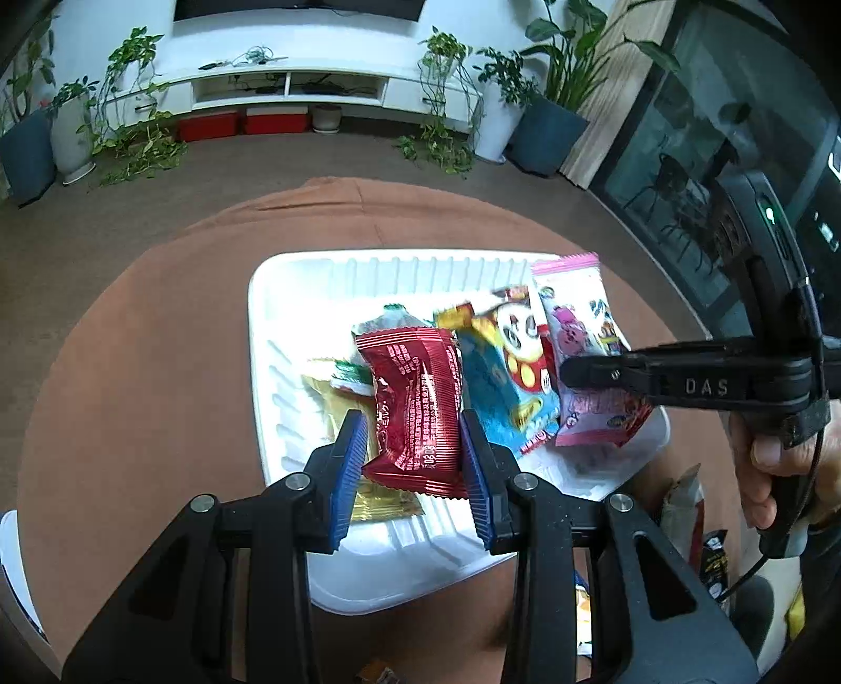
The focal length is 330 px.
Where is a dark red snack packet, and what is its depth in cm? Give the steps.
Pixel: (416, 405)
Opposite edges: (376, 411), (461, 406)
Apparent span = √((461 − 376)² + (411 − 406)²) = 85 px
Real span ≈ 3.7 cm
Depth = focal length × real span / apparent span = 330 × 3.7 / 85 = 14.4 cm
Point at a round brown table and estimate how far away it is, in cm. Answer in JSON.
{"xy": [132, 369], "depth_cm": 15.9}
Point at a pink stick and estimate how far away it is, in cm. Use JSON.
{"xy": [578, 327], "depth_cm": 18.6}
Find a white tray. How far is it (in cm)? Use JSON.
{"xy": [326, 269], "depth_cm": 21.3}
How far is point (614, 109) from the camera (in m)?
1.49
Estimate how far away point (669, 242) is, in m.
1.81
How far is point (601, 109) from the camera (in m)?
1.51
